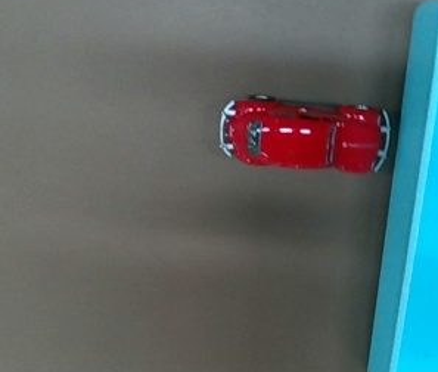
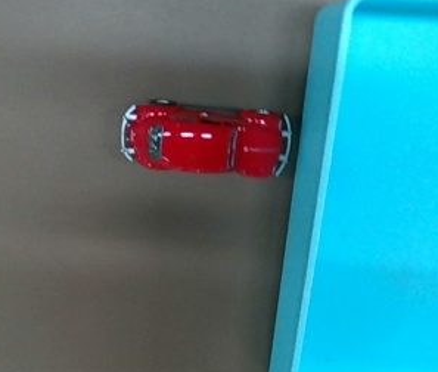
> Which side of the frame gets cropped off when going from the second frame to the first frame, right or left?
Right.
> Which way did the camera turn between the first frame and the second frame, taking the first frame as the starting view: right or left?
Right.
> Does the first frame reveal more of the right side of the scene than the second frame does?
No.
